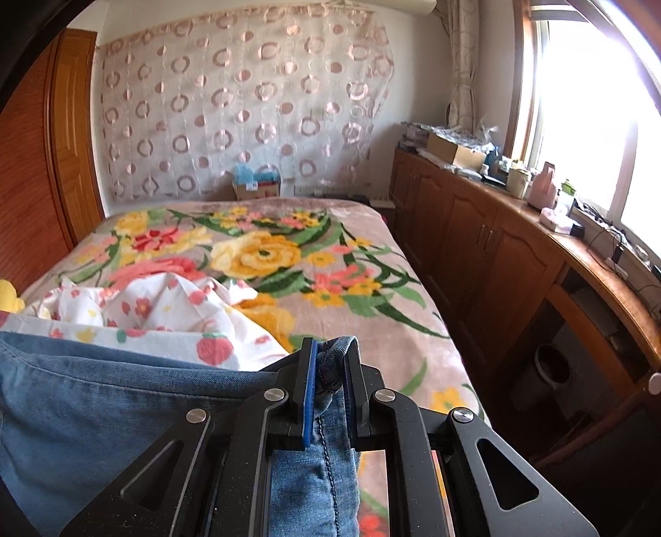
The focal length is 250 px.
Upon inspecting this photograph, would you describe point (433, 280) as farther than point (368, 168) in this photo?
No

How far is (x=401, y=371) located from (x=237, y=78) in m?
1.87

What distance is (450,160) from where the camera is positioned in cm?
115.8

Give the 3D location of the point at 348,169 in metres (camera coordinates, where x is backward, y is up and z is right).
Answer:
(-1.740, 0.857, 0.159)

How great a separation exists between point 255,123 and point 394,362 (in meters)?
1.70

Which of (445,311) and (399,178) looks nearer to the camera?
(445,311)

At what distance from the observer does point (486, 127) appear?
1152mm

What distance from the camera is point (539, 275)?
0.68 meters

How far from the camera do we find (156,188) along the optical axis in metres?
1.53

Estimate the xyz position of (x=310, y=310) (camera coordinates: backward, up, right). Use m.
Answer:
(-0.606, -0.058, -0.037)

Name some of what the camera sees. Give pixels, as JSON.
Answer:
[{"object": "pants", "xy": [124, 413]}]

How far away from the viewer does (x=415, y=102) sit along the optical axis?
4.806 ft

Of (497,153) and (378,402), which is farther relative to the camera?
(497,153)

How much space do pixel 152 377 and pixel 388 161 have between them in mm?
2000

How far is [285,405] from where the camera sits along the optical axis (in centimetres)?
7.2

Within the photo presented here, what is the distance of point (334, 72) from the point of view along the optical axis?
1284mm

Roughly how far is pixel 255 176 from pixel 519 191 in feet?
5.28

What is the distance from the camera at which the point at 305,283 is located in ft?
2.25
